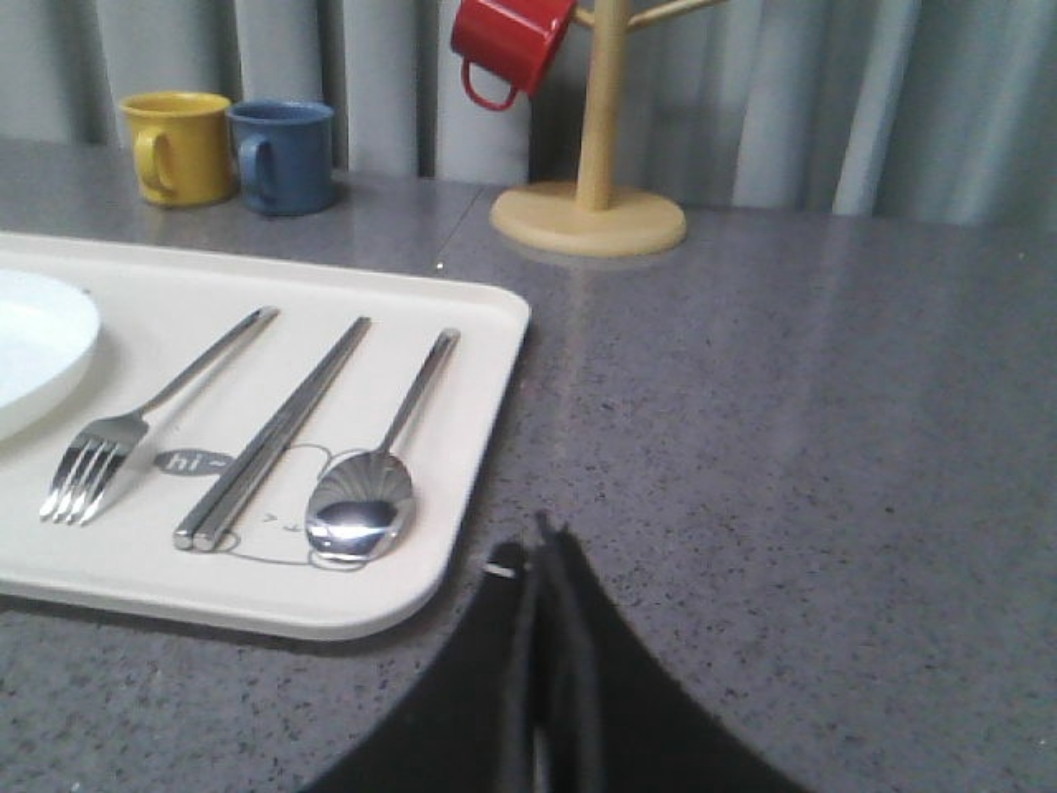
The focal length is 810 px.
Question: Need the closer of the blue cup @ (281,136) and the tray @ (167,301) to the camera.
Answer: the tray

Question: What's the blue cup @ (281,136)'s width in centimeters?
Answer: Somewhere near 7.0 cm.

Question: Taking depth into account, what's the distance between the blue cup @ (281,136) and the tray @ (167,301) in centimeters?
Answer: Straight line: 17.6 cm.

